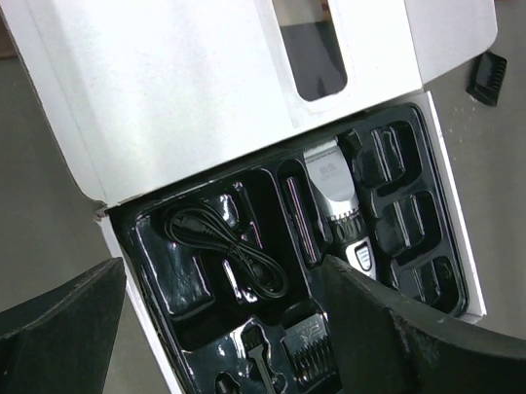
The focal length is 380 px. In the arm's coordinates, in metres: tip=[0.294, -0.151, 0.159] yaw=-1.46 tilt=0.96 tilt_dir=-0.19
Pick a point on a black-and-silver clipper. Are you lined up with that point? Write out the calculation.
Black-and-silver clipper: at (325, 161)
Spot straight below the gripper: (153, 249)
Offset right in the image ≈ 0.126 m
Offset up in the image ≈ 0.065 m
Image right, in the arm's axes = (cos(yaw), sin(yaw)) = (cos(-1.46), sin(-1.46)) = (0.111, -0.994)
Image up, in the arm's axes = (-sin(yaw), cos(yaw)) = (0.994, 0.111)
Move = offset right · image right + offset up · image up = 0.126 · (0.111, -0.994) + 0.065 · (0.994, 0.111) = (0.079, -0.118) m
Target = tip + move = (0.294, -0.151) + (0.079, -0.118) = (0.373, -0.269) m
Distance to move = √(0.079² + (-0.118)²) = 0.142 m
Lined up (within 0.02 m)? 0.142 ≥ 0.02, so no
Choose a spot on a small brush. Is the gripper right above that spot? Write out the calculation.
Small brush: at (251, 337)
Spot straight below the gripper: (153, 249)
Offset right in the image ≈ 0.060 m
Offset up in the image ≈ -0.059 m
Image right, in the arm's axes = (cos(yaw), sin(yaw)) = (cos(-1.46), sin(-1.46)) = (0.111, -0.994)
Image up, in the arm's axes = (-sin(yaw), cos(yaw)) = (0.994, 0.111)
Move = offset right · image right + offset up · image up = 0.060 · (0.111, -0.994) + (-0.059) · (0.994, 0.111) = (-0.052, -0.066) m
Target = tip + move = (0.294, -0.151) + (-0.052, -0.066) = (0.242, -0.217) m
Distance to move = √((-0.052)² + (-0.066)²) = 0.084 m
Lined up (within 0.02 m)? 0.084 ≥ 0.02, so no
